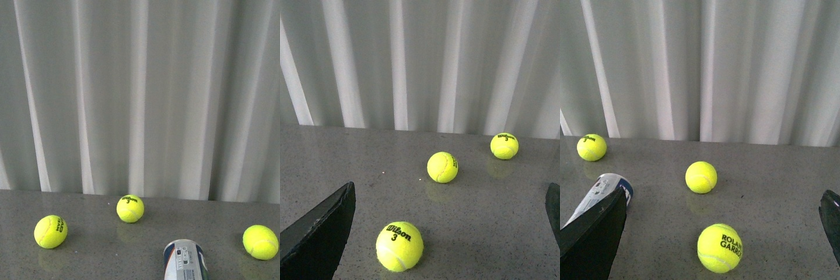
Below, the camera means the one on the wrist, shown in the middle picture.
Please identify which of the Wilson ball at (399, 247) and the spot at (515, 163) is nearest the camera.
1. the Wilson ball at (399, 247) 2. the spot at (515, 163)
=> 1
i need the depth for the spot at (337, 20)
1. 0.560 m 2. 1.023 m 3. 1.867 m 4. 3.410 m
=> 1
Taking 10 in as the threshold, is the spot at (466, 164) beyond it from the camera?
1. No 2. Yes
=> 2
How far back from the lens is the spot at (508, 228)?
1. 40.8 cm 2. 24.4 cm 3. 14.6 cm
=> 1
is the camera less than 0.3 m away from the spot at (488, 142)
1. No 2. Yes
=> 1
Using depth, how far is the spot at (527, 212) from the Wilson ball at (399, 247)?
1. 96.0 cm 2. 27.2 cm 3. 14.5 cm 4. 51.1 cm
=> 2
